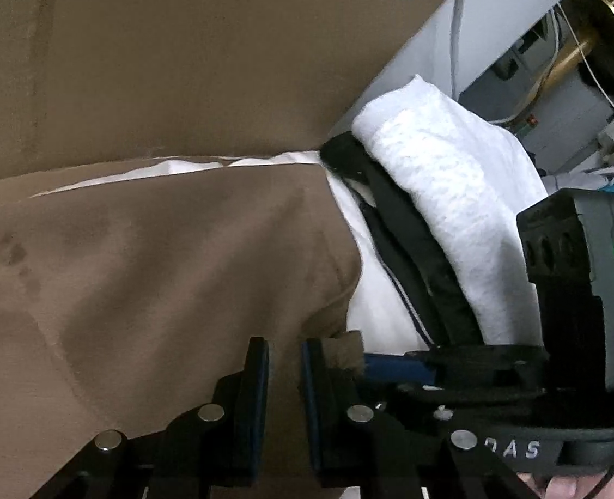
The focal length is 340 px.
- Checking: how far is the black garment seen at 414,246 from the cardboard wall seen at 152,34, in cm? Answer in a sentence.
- The cardboard wall seen at 152,34 lies at a distance from the black garment seen at 414,246 of about 18.9 centimeters.
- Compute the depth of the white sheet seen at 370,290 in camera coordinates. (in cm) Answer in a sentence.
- The white sheet seen at 370,290 is at a depth of 21.0 centimeters.
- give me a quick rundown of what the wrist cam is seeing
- Several pieces of fabric in brown, white, black and light grey are gathered beside a brown cardboard-like panel. Black gripper jaws come in from the bottom, and a larger black mechanism sits at the right. Some cables and a yellowish tube show in the top right corner.
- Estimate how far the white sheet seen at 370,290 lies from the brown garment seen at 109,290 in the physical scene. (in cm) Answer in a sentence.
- The real-world distance between the brown garment seen at 109,290 and the white sheet seen at 370,290 is approximately 15.1 centimeters.
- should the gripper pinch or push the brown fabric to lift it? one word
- Pinch
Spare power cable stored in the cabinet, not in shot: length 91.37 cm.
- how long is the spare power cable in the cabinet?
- 91.37 cm
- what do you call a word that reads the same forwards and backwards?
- A palindrome
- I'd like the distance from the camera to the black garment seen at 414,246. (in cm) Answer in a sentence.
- The scene depth at the black garment seen at 414,246 is 21.2 centimeters.
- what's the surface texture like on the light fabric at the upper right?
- It looks soft and slightly fuzzy, with a faint mottled grey-white tone.
